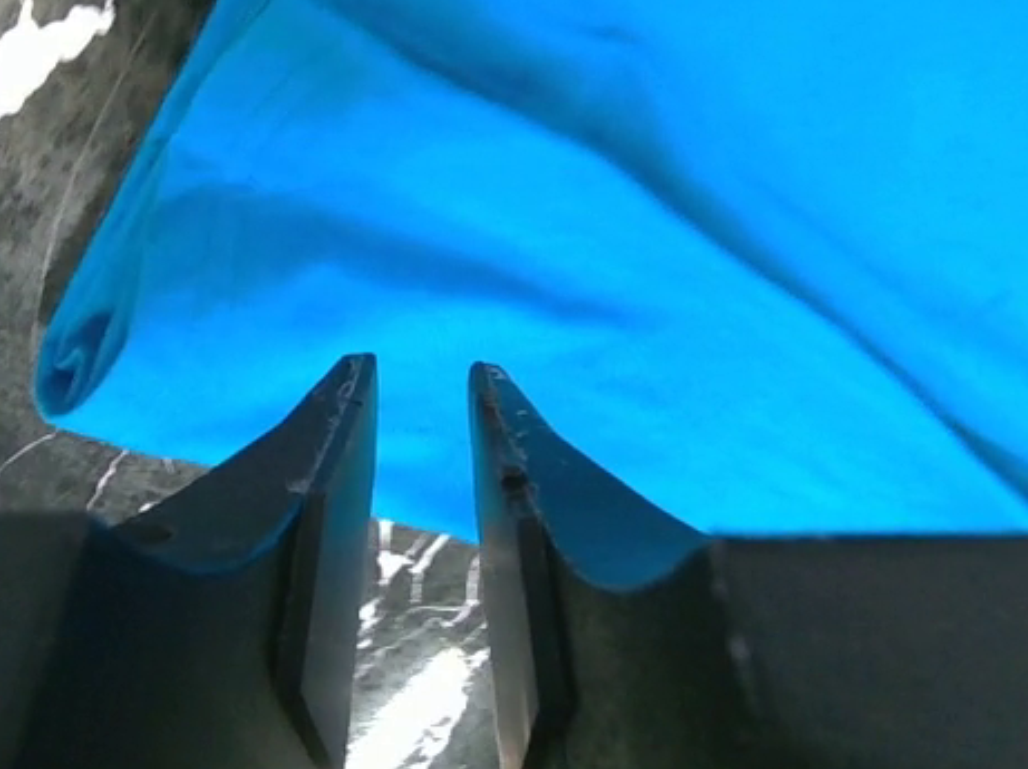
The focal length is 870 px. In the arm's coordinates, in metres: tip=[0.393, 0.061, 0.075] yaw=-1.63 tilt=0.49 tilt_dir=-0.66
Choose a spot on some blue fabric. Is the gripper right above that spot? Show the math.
Blue fabric: at (616, 79)
Spot straight below the gripper: (353, 250)
Gap right in the picture ~ 0.063 m
Gap up in the picture ~ 0.035 m
Picture right, in the arm's axes = (cos(yaw), sin(yaw)) = (cos(-1.63), sin(-1.63)) = (-0.059, -0.998)
Picture up, in the arm's axes = (-sin(yaw), cos(yaw)) = (0.998, -0.059)
Move = gap right * picture right + gap up * picture up = 0.063 * (-0.059, -0.998) + 0.035 * (0.998, -0.059) = (0.031, -0.065) m
Target = tip + move = (0.393, 0.061) + (0.031, -0.065) = (0.424, -0.004) m
Distance to move = sqrt(0.031**2 + (-0.065)**2) = 0.072 m
Lined up (within 0.02 m)? 0.072 >= 0.02, so no
